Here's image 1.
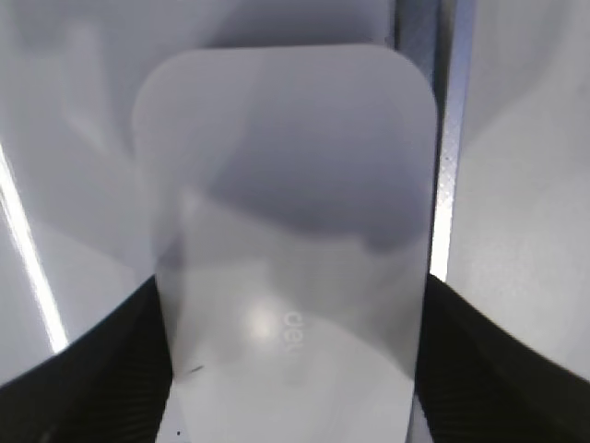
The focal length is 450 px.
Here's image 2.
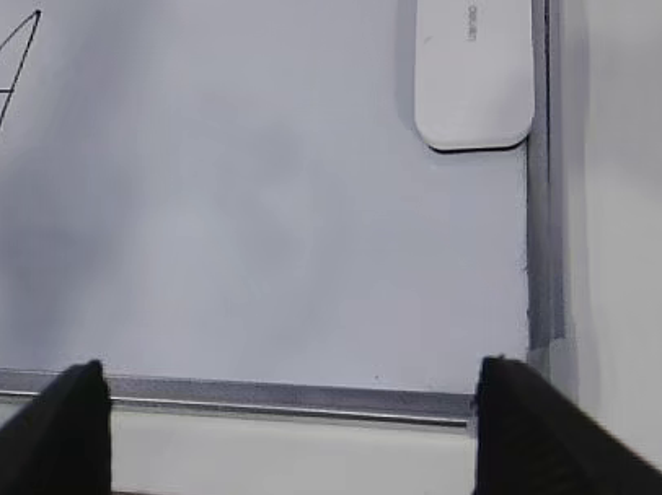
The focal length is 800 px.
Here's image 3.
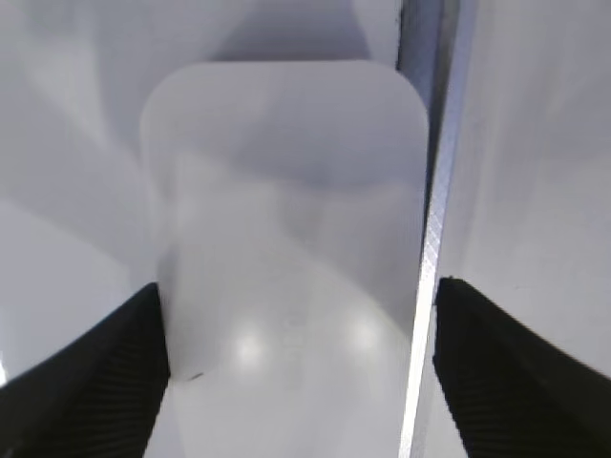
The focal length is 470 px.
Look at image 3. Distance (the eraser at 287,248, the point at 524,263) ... 8.8 centimeters
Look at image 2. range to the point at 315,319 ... 42.4 centimeters
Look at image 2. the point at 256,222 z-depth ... 45.2 centimeters
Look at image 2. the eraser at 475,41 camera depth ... 43.3 centimeters
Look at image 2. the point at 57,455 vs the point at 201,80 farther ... the point at 201,80
